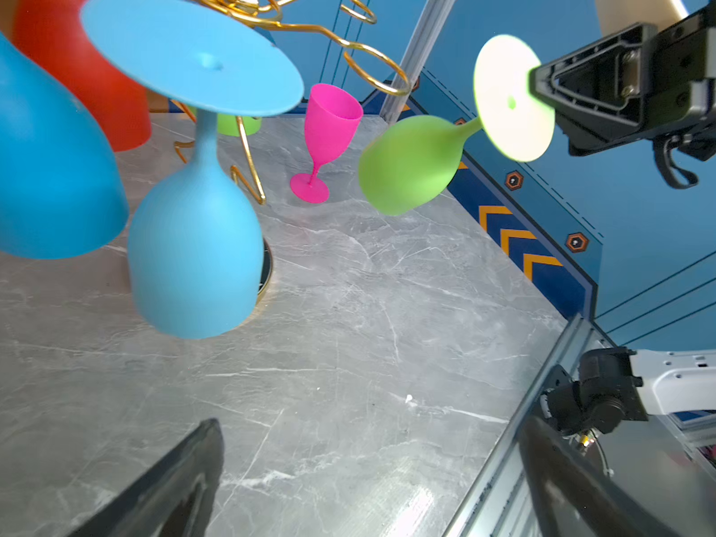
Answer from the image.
**What depth would a depth sensor at the camera report for point 419,218 in centimeters? Round it. Spell it out.**
Sixty-six centimetres.

**So which is further, point 663,71 or point 186,42?**
Point 663,71.

**Estimate depth: point 173,23. Report lengths in centimeters. Round it. Spell it out.**
Thirteen centimetres.

